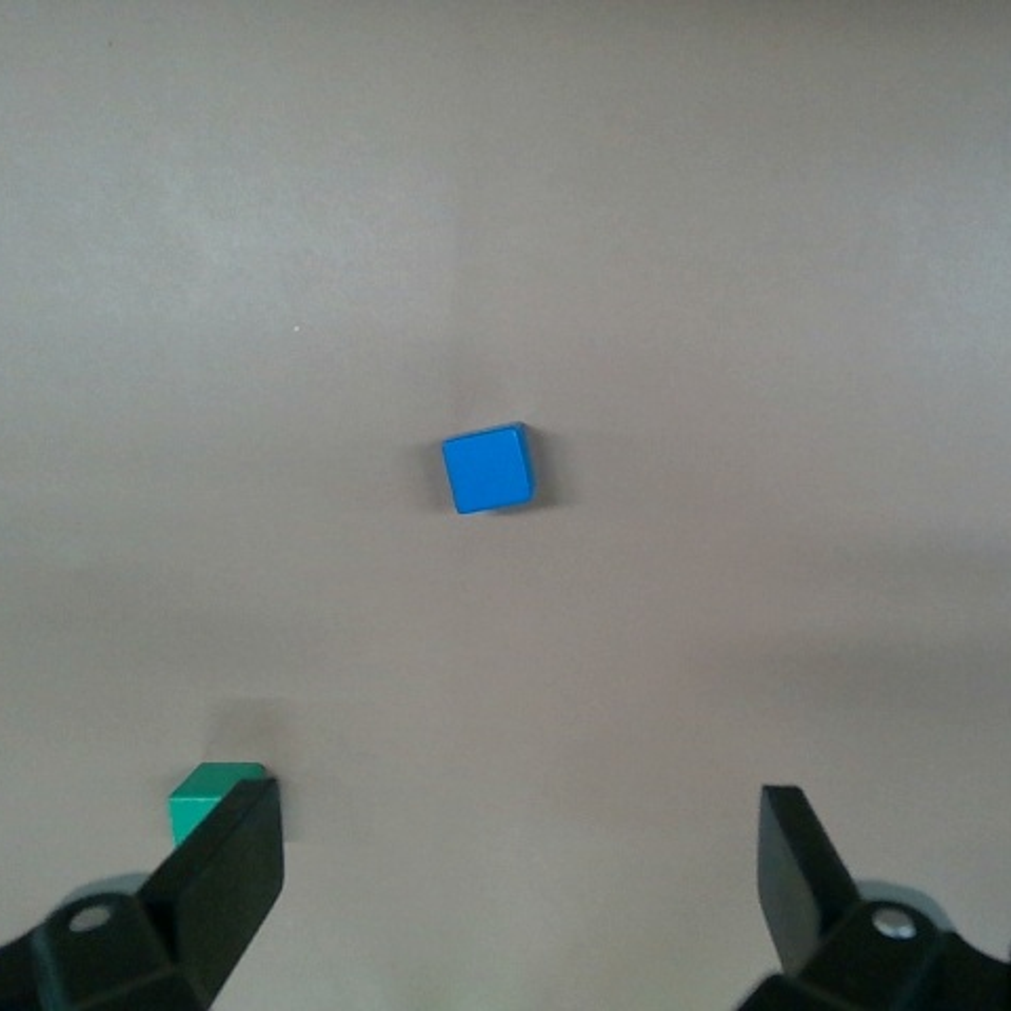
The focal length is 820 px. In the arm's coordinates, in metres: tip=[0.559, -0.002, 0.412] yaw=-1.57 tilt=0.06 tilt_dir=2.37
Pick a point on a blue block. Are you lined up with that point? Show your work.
Blue block: pixel (489, 472)
Going straight down, the gripper lands at: (585, 500)
Error right in the image ~ -0.060 m
Error up in the image ~ 0.026 m
Image right, in the arm's axes = (cos(yaw), sin(yaw)) = (cos(-1.57), sin(-1.57)) = (0.001, -1.000)
Image up, in the arm's axes = (-sin(yaw), cos(yaw)) = (1.000, 0.001)
Move = error right * image right + error up * image up = -0.060 * (0.001, -1.000) + 0.026 * (1.000, 0.001) = (0.026, 0.060) m
Goal = tip + move = (0.559, -0.002) + (0.026, 0.060) = (0.585, 0.058) m
Distance to move = sqrt(0.026**2 + 0.060**2) = 0.065 m
Lined up (within 0.02 m)? 0.065 >= 0.02, so no
